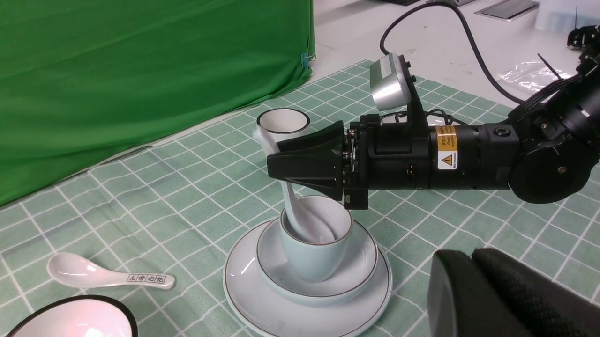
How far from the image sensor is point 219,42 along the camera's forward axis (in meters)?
0.722

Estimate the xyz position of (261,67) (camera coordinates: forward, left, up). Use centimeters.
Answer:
(80.9, 7.5, 20.4)

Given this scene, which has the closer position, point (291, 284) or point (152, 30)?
point (291, 284)

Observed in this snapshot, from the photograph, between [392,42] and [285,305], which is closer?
[285,305]

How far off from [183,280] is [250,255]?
77 millimetres

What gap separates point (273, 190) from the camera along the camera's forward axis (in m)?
0.600

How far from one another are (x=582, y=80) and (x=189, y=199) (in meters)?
0.461

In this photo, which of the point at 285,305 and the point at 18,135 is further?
the point at 18,135

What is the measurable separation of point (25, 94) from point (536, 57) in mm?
1055

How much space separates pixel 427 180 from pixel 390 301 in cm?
15.9

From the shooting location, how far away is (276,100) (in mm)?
827

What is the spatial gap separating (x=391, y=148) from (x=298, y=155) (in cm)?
8.0

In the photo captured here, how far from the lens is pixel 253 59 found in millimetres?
788

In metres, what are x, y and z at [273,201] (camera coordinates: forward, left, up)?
(0.579, 0.039, -0.039)

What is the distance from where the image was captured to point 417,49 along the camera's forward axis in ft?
3.524

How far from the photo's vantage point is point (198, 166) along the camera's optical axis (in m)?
0.644

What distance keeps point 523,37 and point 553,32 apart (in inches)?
4.24

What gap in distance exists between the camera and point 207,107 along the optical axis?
0.757m

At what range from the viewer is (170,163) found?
64.9cm

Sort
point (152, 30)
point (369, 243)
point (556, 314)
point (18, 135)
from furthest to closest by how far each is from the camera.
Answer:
1. point (152, 30)
2. point (18, 135)
3. point (369, 243)
4. point (556, 314)

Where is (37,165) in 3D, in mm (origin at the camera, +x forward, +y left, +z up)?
(586, 364, 11)

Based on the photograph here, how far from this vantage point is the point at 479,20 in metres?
1.276

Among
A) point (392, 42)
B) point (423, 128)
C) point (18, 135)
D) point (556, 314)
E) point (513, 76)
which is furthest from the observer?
point (392, 42)
